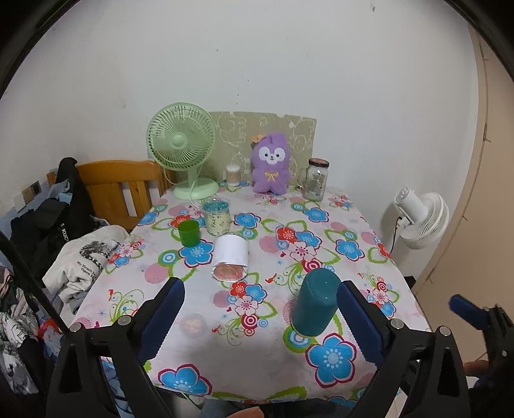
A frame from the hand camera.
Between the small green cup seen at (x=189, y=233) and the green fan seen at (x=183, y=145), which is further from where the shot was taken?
the green fan

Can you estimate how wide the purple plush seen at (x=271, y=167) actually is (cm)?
approx. 13.5 centimetres

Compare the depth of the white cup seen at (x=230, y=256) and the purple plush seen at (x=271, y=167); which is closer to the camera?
the white cup

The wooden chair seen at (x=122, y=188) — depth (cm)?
approx. 78.0 centimetres

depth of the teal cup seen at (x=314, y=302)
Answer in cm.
approx. 22.4 centimetres

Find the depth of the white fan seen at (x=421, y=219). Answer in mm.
approx. 639 millimetres

